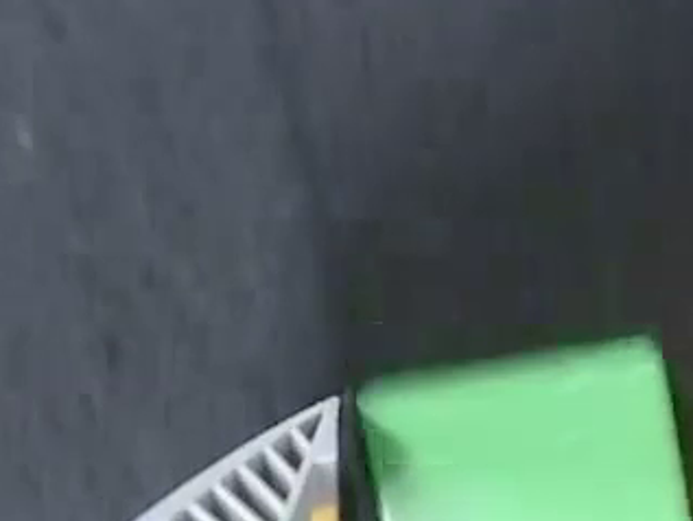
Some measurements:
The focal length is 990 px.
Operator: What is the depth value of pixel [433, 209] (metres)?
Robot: ~0.102m
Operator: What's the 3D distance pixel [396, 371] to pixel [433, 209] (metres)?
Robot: ~0.018m
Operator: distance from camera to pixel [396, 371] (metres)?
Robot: ~0.107m
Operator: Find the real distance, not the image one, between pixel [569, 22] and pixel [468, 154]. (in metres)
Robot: ~0.016m
